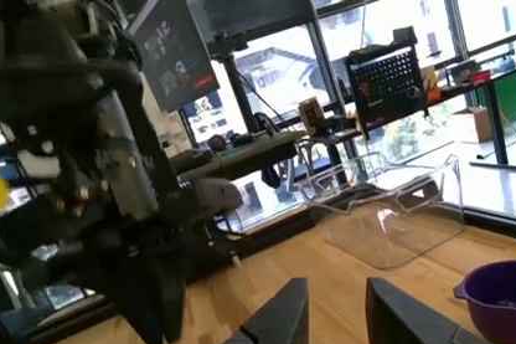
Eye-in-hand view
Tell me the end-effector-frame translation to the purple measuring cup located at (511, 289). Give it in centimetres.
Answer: right: 17.9cm; down: 12.9cm; forward: 22.6cm
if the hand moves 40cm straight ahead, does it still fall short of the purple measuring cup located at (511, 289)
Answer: nope
